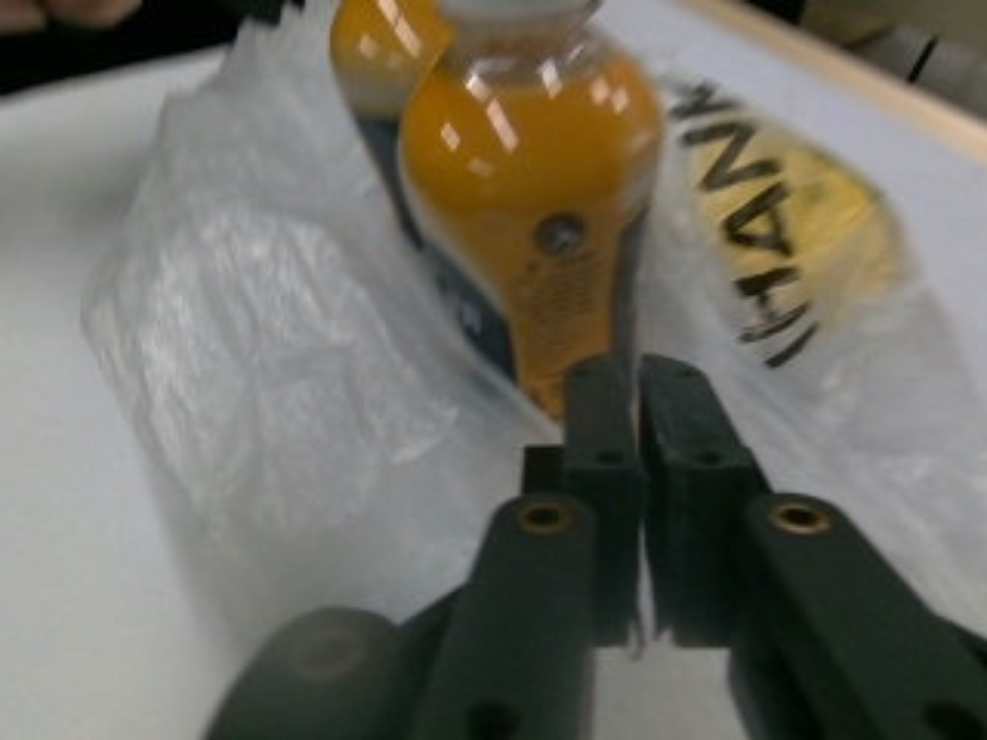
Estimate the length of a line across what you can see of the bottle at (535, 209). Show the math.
Actual span ≈ 4.9 cm
Edges: (414, 209), (643, 209)
Span in pixels = 643 − 414 = 229 px
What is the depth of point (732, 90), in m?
0.405
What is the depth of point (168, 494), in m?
0.240
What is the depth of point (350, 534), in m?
0.215
